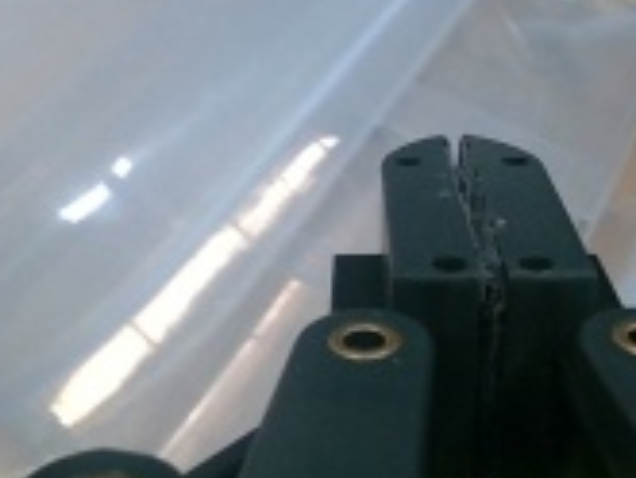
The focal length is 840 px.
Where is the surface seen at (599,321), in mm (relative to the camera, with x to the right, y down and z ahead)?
(27, 8, 78)

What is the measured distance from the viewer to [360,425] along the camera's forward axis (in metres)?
0.067

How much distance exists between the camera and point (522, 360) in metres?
0.086

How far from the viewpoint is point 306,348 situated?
3.09 inches

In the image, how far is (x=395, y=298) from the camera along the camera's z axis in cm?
8.7

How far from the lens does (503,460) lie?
3.52 inches

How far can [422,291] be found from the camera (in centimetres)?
8.6

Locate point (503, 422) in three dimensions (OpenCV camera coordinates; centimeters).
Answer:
(2.0, 2.0, 8.8)

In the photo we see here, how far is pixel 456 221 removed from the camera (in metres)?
0.097

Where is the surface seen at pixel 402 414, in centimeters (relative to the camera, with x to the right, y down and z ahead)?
(0.7, 1.4, 6.8)

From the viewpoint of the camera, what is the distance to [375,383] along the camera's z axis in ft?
0.238

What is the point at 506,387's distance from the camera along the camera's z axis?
8.7cm
